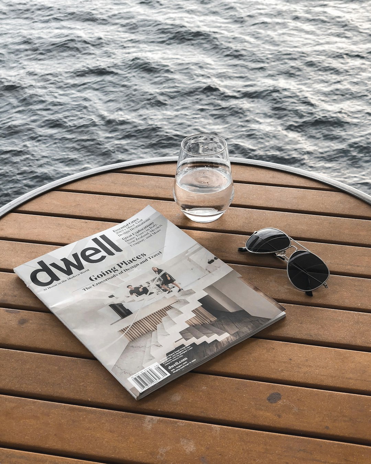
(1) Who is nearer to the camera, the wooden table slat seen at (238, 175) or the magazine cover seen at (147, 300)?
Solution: Closer: the magazine cover
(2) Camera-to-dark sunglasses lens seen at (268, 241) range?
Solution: I'd estimate 103.7 centimeters.
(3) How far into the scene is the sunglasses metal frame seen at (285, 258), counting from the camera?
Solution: I'd say 103.2 centimeters.
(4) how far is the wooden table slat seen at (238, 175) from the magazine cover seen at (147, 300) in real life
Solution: Just about 33.9 centimeters.
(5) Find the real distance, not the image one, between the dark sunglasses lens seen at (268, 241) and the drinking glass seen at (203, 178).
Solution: I'd say 12.7 centimeters.
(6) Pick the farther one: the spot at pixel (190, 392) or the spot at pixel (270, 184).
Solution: The spot at pixel (270, 184) is farther.
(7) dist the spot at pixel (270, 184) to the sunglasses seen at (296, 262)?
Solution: My estimate is 22.0 centimeters.
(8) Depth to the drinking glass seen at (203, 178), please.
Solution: Maybe 105.9 centimeters.
